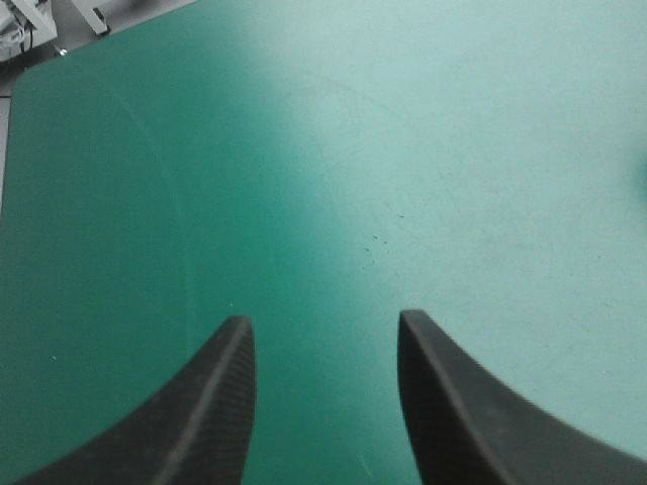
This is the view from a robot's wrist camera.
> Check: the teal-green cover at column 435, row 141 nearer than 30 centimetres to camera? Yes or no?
No
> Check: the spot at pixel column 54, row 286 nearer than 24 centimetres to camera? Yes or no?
No
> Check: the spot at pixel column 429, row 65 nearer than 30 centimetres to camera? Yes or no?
No
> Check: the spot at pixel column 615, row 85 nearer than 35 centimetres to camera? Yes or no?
No
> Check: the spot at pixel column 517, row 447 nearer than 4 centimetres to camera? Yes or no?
No
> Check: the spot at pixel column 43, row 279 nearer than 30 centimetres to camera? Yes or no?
No
